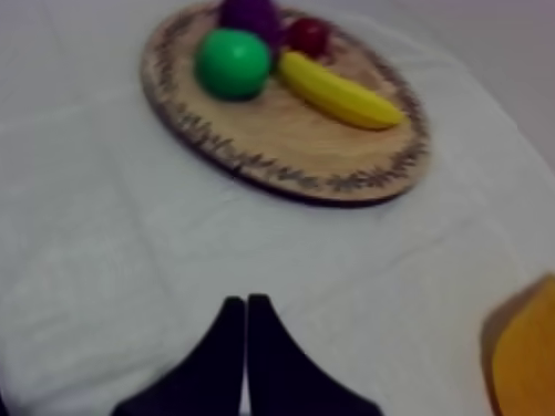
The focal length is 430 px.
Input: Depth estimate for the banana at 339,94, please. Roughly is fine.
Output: The distance between the lens and the banana at 339,94 is 39 centimeters.
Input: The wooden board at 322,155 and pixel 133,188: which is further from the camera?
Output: Comparing how far the wooden board at 322,155 and pixel 133,188 are from the camera, the farther is the wooden board at 322,155.
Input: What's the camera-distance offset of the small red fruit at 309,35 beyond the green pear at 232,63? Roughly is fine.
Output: The extra depth of the small red fruit at 309,35 over the green pear at 232,63 is 8 centimeters.
